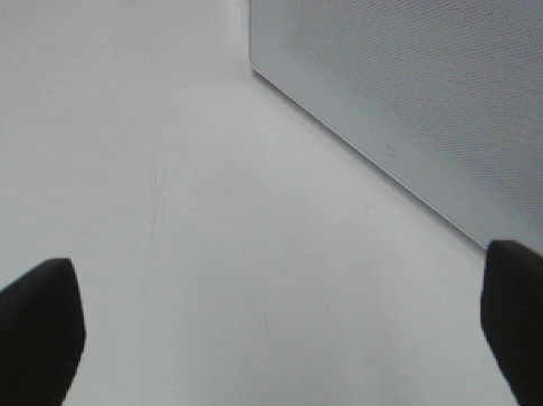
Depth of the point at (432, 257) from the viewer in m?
0.421 m

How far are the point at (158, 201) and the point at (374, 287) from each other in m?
0.183 m

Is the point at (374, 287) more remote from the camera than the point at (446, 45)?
yes

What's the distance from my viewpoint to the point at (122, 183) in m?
0.461 m

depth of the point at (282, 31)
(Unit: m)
0.459 m

